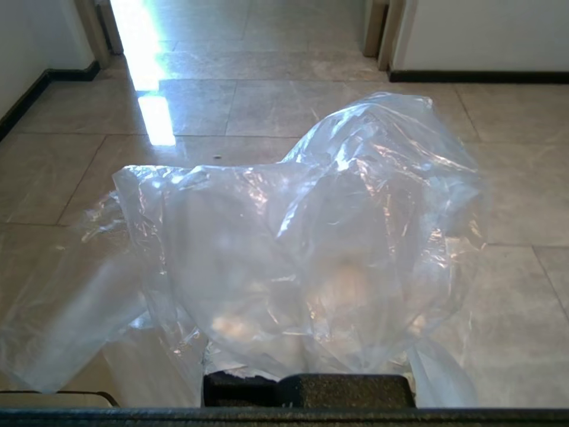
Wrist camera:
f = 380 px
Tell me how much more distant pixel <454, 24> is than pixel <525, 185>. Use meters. 0.23
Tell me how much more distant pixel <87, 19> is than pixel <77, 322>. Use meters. 0.64
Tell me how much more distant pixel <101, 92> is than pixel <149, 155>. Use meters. 0.26
